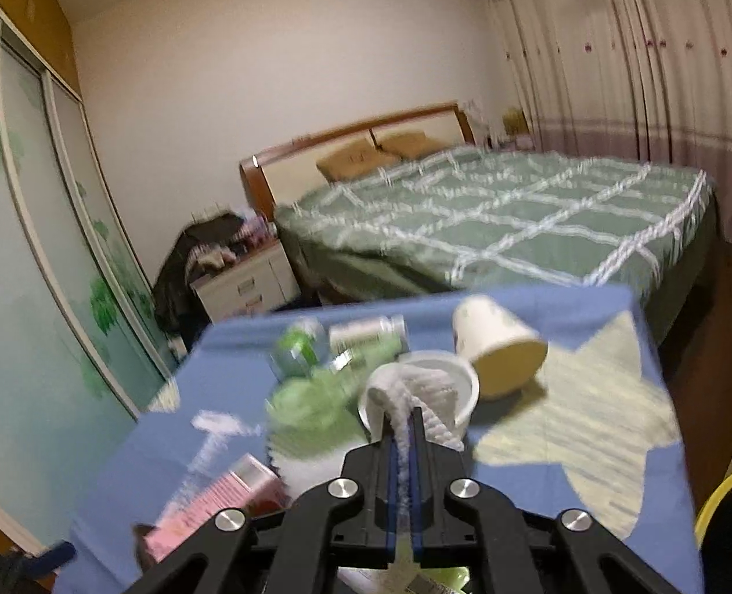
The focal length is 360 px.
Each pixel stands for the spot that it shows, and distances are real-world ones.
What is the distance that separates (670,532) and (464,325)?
0.26 meters

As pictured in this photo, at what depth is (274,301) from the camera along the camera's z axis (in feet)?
6.94

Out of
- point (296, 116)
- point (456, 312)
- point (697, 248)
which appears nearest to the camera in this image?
point (456, 312)

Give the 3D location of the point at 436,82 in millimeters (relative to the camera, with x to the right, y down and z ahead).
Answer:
(551, -1856, 2608)

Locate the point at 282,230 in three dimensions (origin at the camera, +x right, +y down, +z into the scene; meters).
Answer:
(-0.508, -0.412, 2.115)

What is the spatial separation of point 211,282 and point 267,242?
16.34 inches

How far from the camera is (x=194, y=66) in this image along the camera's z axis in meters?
1.82

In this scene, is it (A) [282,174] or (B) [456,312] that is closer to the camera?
(B) [456,312]

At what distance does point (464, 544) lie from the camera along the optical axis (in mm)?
60

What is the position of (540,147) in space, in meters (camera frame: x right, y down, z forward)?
(1.564, -1.432, 2.805)

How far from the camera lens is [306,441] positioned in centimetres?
25.5

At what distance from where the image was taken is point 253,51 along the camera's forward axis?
195.5 centimetres

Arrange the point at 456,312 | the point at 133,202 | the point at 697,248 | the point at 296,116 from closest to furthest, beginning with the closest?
the point at 456,312, the point at 697,248, the point at 133,202, the point at 296,116

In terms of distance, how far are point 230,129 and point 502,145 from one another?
7.738ft

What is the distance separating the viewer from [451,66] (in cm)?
261.4

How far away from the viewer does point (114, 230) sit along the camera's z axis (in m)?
1.74

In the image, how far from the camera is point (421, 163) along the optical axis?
223.6 cm

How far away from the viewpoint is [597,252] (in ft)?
2.54

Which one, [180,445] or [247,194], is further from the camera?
[247,194]

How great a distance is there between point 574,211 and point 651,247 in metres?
0.38

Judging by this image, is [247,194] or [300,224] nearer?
[300,224]

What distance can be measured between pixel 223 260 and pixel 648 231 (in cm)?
199.6

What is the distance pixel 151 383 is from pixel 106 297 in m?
0.44
